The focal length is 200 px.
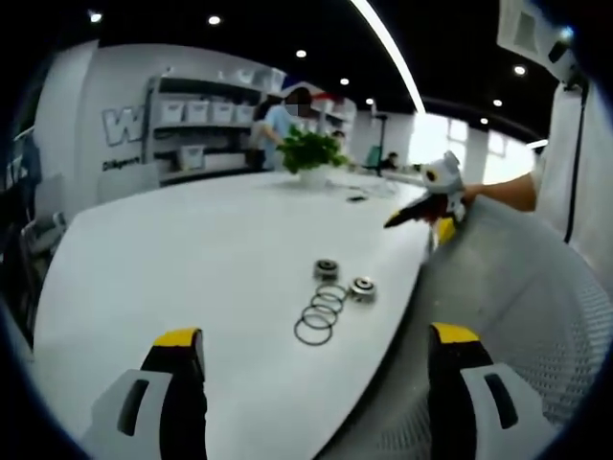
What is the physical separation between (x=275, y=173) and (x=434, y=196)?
1.261 metres

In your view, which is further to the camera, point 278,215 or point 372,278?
point 278,215

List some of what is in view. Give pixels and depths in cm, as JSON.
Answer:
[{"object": "wheels", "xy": [326, 269], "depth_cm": 31.0}]

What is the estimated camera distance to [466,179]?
3742 millimetres

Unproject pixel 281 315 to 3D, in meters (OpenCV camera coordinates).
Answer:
(-0.038, 0.098, 0.235)

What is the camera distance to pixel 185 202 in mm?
634

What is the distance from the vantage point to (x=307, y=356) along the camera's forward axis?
0.605 feet

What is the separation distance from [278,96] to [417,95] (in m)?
2.956

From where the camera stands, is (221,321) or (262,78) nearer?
(221,321)

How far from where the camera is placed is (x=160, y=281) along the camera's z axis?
249 millimetres

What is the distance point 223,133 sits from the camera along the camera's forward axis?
2445 mm

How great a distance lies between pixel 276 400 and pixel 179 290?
0.664 ft

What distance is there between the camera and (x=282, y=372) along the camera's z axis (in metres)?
0.163

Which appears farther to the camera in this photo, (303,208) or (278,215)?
(303,208)

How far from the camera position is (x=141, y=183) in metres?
0.854

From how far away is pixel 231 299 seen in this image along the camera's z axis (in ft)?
0.813

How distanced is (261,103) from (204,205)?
2.283 meters

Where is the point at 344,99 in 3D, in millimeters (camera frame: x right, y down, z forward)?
(760, -3204, 3980)
